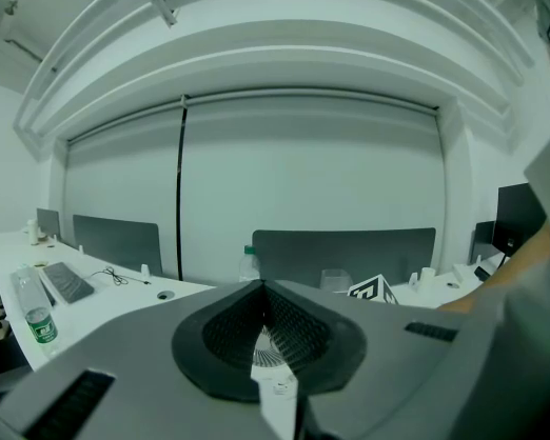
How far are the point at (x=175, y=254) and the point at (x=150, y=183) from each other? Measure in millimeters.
500 millimeters
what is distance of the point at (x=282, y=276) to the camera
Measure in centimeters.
57.8 centimeters
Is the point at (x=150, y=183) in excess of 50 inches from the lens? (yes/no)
no
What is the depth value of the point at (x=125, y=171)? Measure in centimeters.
84.6 centimeters
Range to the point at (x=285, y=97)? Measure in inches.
30.2 inches
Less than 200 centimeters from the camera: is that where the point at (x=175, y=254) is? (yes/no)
yes
